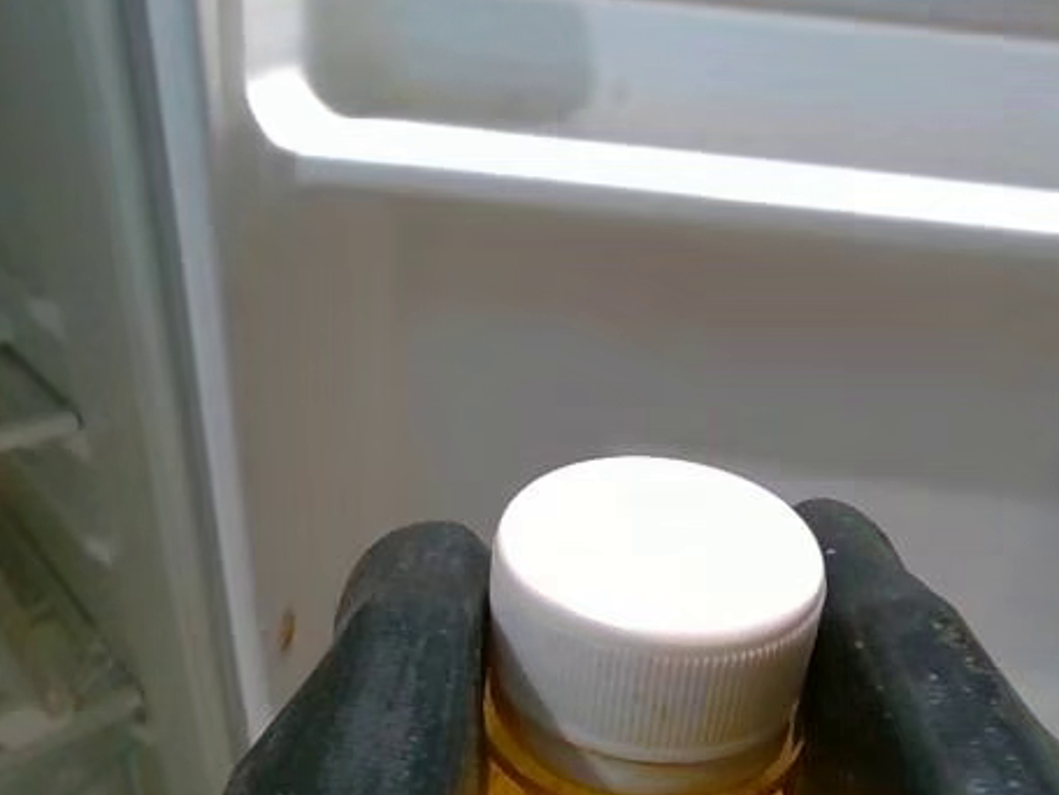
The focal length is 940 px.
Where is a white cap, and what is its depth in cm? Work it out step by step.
Position in the image: (658, 586)
Edges: (494, 610), (810, 645)
Span in pixels = √((810 − 494)² + (645 − 610)²) = 318 px
Real span ≈ 2.5 cm
Distance = focal length × real span ÷ span in pixels = 940 × 2.5 ÷ 318 = 7.4 cm
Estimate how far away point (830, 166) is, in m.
0.221
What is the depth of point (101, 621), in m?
0.464
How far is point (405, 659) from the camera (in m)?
0.069
